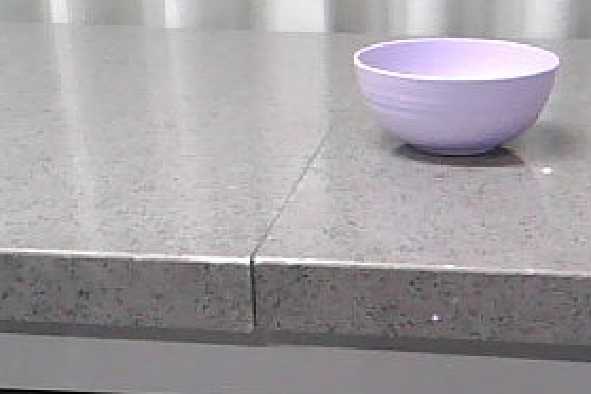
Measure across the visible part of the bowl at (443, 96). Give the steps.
True span ≈ 11.6 cm
Endpoints: (363, 96), (547, 96)
Span in pixels = 547 − 363 = 184 px
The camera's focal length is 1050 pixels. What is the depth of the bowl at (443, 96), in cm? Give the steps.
Distance = focal length × true span ÷ span in pixels = 1050 × 11.6 ÷ 184 = 66.2 cm
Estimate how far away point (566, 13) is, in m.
1.09
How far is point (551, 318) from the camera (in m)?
0.51
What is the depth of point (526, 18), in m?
1.10
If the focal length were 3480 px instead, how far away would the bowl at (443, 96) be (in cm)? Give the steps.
Distance = focal length × true span ÷ span in pixels = 3480 × 11.6 ÷ 184 = 219.4 cm
